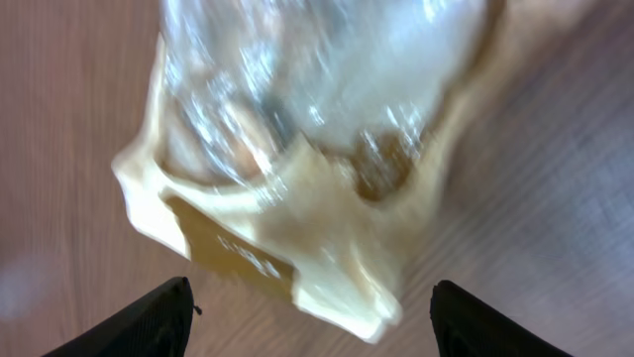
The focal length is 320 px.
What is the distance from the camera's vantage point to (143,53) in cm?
15.5

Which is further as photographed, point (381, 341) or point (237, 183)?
point (381, 341)

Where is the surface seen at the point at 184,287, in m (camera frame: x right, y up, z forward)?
(-0.036, -0.031, 0.089)

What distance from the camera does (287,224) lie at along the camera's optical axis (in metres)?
0.13

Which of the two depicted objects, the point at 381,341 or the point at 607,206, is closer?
the point at 607,206

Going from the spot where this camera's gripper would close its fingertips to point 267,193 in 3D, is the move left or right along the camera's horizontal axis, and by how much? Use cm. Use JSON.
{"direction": "left", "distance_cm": 1.8}

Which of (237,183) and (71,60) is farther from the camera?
(71,60)

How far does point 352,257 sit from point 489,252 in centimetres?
5.6

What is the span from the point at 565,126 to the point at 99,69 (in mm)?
212

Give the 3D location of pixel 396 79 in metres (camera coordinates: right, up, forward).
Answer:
(0.028, 0.033, 0.109)

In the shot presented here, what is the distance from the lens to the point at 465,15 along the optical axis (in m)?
0.10

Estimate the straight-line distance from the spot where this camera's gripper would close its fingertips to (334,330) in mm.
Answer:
101

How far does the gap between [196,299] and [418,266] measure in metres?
0.15

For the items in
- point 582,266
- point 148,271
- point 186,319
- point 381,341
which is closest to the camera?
point 186,319

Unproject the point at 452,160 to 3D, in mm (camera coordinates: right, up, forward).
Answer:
(53, 6, 122)

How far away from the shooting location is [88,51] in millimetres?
168

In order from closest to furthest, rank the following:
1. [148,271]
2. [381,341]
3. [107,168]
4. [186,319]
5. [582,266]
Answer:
[186,319] → [582,266] → [381,341] → [107,168] → [148,271]

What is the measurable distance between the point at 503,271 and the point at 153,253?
0.20 metres

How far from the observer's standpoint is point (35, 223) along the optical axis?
25.9 cm

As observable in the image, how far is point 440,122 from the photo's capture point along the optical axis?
0.369 ft

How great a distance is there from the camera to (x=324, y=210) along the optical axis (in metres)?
0.13

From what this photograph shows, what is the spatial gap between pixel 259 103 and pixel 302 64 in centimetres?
2.2

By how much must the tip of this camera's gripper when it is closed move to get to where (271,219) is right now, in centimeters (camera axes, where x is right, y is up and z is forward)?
(-1.7, 1.7, 3.7)

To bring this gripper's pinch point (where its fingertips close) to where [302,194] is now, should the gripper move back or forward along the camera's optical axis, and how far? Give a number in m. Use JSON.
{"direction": "forward", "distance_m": 0.032}

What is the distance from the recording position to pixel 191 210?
0.14 metres

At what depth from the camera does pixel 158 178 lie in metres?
0.14

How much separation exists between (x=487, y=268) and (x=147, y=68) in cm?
18.2
